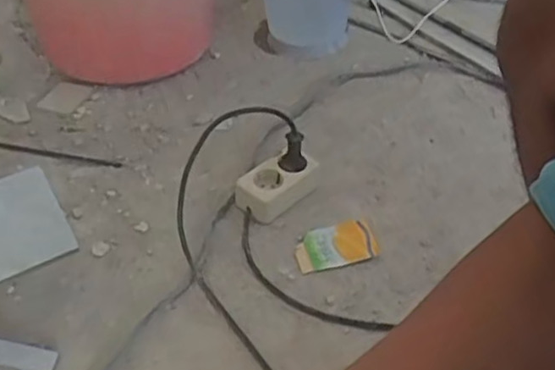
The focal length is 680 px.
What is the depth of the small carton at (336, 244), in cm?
81.6
